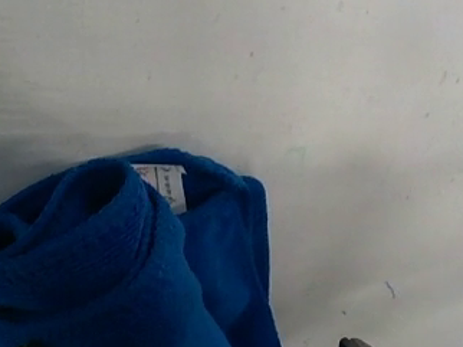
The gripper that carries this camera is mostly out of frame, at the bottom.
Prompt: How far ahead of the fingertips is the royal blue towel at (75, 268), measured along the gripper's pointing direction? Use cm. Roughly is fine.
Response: 1 centimetre.

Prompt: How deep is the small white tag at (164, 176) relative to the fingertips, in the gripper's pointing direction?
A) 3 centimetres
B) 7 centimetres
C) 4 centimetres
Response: B) 7 centimetres

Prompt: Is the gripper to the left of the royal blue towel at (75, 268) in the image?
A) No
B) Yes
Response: A) No

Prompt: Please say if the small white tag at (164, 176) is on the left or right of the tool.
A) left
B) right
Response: A) left

